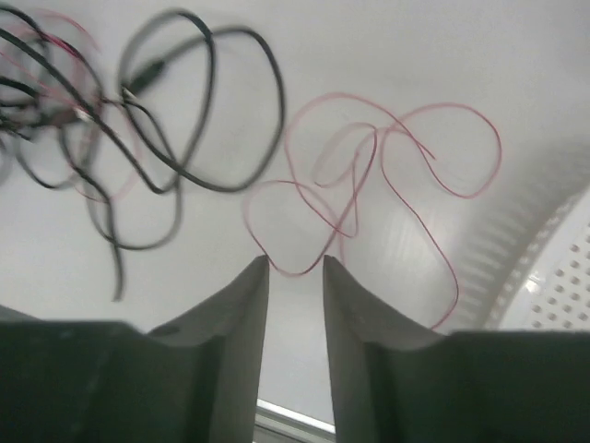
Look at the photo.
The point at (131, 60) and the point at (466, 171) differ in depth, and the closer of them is the point at (466, 171).
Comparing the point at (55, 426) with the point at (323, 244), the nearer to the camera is the point at (55, 426).
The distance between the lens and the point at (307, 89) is 303 mm.
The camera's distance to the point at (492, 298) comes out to 283 mm.
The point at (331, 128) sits 301 mm from the camera.
